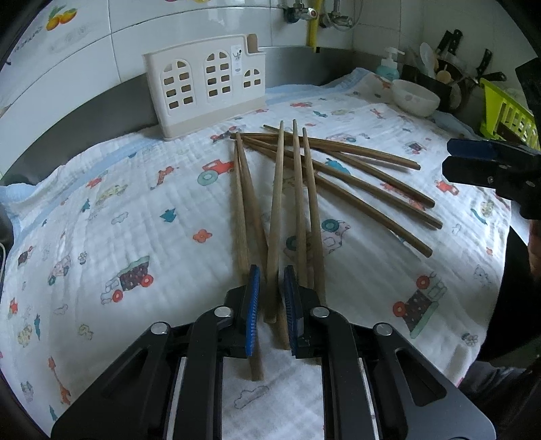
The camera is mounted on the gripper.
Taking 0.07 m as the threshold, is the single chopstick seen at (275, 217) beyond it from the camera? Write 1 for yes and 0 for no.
1
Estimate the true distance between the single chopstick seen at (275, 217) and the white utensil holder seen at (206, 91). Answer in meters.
0.229 m
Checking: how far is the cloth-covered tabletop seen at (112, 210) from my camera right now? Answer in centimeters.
Around 18.0 cm.
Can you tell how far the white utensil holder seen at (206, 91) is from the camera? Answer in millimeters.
253 mm from the camera.
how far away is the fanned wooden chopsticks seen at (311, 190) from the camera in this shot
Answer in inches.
It's 6.8 in away.
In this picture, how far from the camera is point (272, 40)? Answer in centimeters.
34.4 cm or so.
